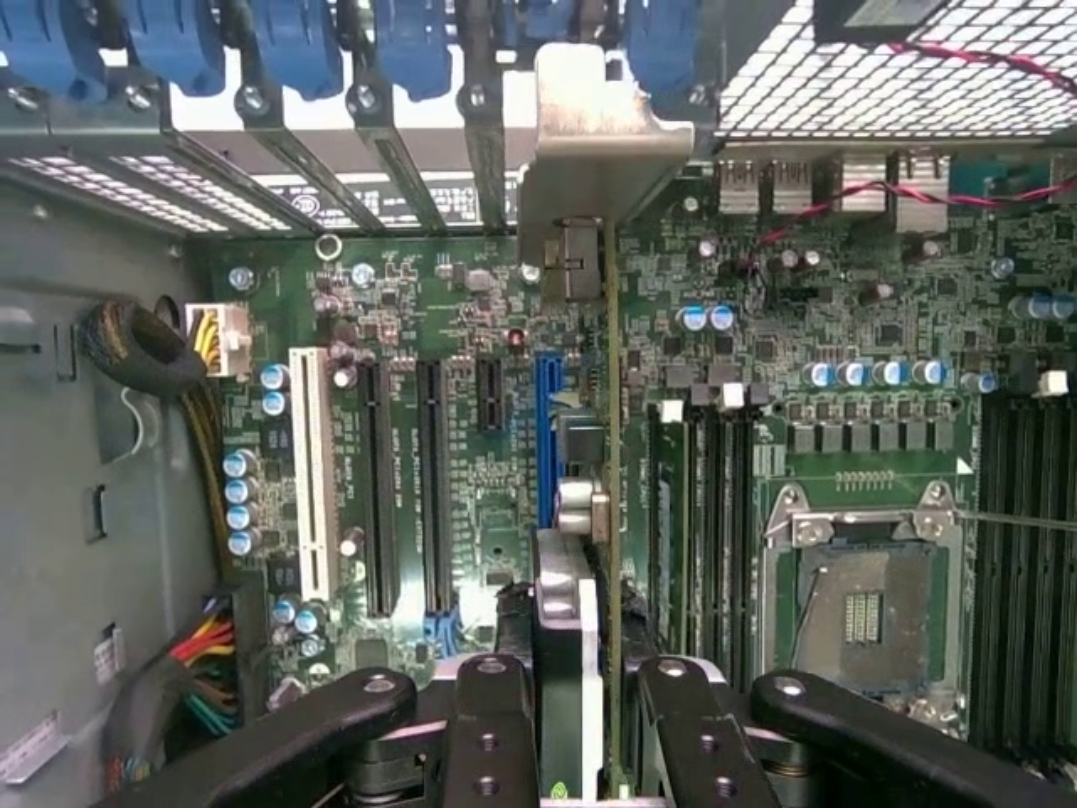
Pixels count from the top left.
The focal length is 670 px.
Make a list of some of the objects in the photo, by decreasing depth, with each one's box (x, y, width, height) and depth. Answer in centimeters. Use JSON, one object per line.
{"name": "green computer motherboard", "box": [199, 178, 878, 558], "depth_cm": 23.9}
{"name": "black PCIe slot", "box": [357, 362, 42, 256], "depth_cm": 23.3}
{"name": "blue silver capacitor", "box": [912, 359, 35, 26], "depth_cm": 23.2}
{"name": "blue silver capacitor", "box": [872, 360, 37, 27], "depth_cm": 23.0}
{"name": "blue silver capacitor", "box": [803, 362, 32, 27], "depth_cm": 23.0}
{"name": "blue silver capacitor", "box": [227, 529, 34, 28], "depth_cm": 22.7}
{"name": "blue silver capacitor", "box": [225, 505, 31, 25], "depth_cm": 22.6}
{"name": "blue PCIe slot", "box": [533, 354, 31, 175], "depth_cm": 22.6}
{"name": "blue silver capacitor", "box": [708, 305, 27, 27], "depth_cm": 22.5}
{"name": "blue silver capacitor", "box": [222, 449, 35, 29], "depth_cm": 22.5}
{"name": "black PCIe slot", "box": [416, 360, 37, 253], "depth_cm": 22.4}
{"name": "blue silver capacitor", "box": [261, 391, 27, 26], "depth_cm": 22.4}
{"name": "blue silver capacitor", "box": [259, 364, 30, 27], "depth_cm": 22.4}
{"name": "white PCI slot", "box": [289, 348, 49, 253], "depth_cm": 21.8}
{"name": "blue plastic clip", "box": [374, 0, 77, 101], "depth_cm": 10.8}
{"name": "blue plastic clip", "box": [624, 0, 74, 96], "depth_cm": 10.8}
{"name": "blue plastic clip", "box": [251, 0, 92, 101], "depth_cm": 10.7}
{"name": "blue plastic clip", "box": [125, 0, 100, 98], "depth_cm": 10.7}
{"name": "blue plastic clip", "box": [0, 0, 108, 103], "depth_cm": 10.6}

